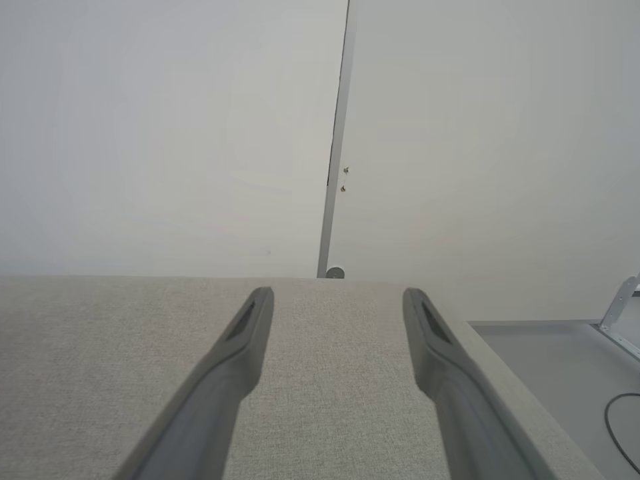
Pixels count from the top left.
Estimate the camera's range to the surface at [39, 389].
roughly 231 millimeters
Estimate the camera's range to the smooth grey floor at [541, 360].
roughly 923 millimeters
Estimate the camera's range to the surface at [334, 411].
roughly 246 millimeters
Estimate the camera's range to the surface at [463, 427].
roughly 61 millimeters
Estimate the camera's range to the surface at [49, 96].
roughly 490 millimeters
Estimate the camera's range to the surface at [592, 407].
roughly 763 millimeters
